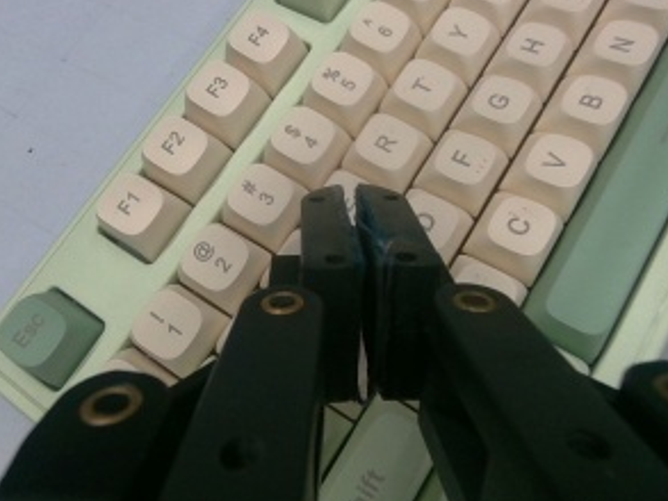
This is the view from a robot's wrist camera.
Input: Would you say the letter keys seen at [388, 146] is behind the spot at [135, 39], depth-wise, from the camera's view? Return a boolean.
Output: false
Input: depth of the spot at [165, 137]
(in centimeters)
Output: 12.6 centimeters
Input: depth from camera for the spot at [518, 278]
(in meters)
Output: 0.110 meters
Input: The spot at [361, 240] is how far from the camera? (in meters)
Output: 0.096 meters
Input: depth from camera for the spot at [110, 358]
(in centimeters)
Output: 11.2 centimeters
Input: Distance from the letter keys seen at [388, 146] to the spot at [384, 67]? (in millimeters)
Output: 24 millimeters
